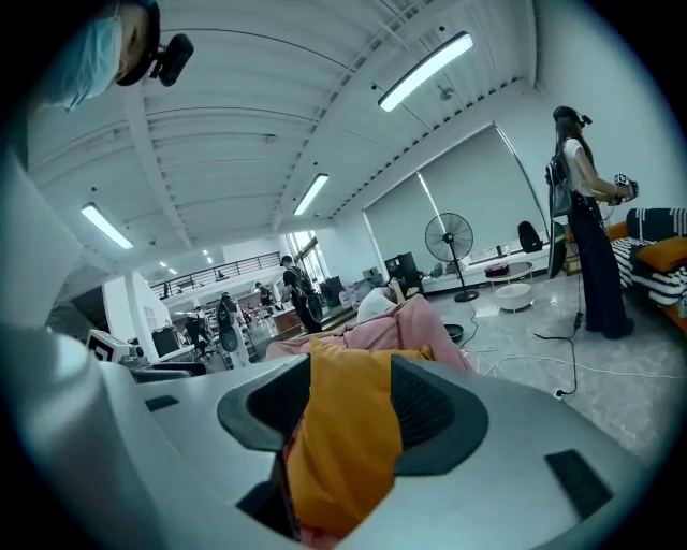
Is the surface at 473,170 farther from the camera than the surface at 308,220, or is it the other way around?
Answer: I'd go with the surface at 308,220.
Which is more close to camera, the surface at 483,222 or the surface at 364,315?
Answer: That would be the surface at 364,315.
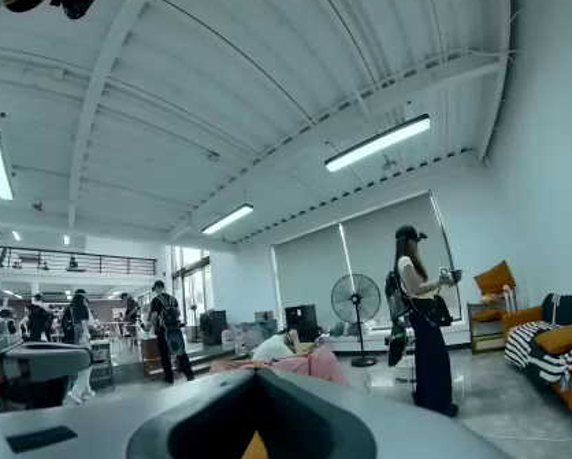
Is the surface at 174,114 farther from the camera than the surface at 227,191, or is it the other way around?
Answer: I'd go with the surface at 227,191.
